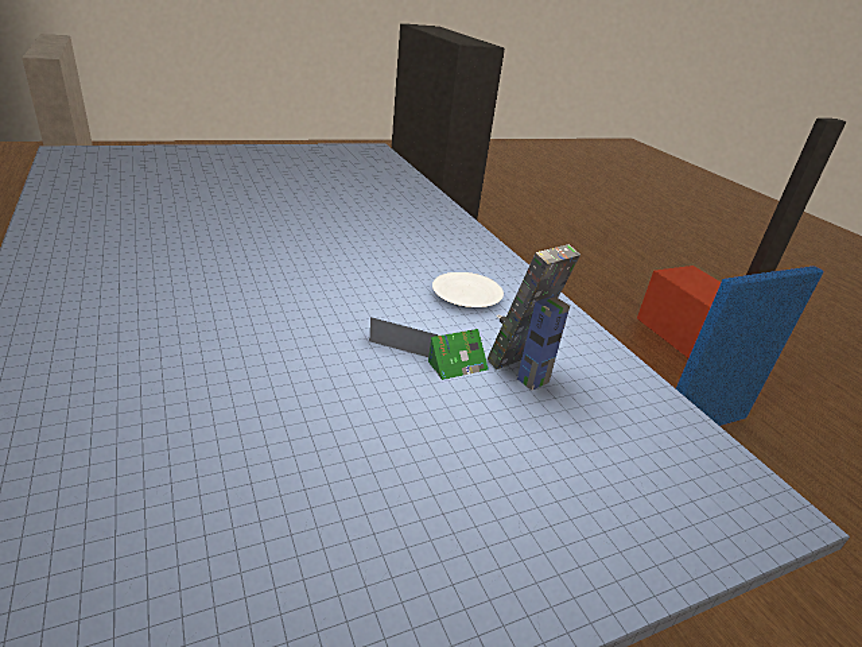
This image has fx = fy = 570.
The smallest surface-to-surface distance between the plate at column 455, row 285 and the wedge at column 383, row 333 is 0.120 m.
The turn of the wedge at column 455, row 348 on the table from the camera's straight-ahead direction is 60 degrees.
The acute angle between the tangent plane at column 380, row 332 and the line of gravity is 0 degrees.
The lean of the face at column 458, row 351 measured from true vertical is 46 degrees.
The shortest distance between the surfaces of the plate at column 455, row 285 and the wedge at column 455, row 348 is 0.135 m.
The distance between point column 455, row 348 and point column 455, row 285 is 0.295 m.
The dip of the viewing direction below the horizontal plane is 32 degrees.
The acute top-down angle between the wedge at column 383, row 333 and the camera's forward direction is 77 degrees.
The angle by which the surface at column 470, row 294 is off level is 0 degrees.
